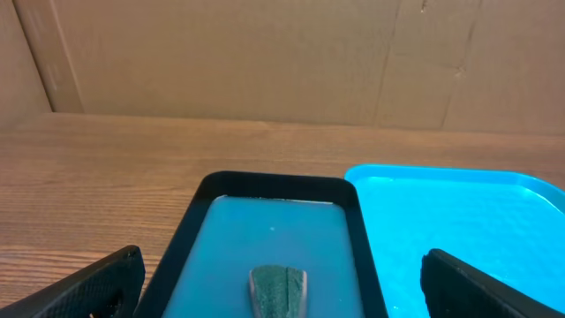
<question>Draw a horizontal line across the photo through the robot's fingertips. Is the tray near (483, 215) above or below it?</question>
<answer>above</answer>
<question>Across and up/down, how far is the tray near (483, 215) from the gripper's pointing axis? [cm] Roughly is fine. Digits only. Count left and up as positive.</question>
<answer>(-26, -15)</answer>
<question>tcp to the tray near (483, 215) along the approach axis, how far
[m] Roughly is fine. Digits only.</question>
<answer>0.23</answer>
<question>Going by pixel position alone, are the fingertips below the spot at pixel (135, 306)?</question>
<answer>no</answer>
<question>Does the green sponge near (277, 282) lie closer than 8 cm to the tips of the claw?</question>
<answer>no</answer>
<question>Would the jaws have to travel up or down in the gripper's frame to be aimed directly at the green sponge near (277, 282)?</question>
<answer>down</answer>
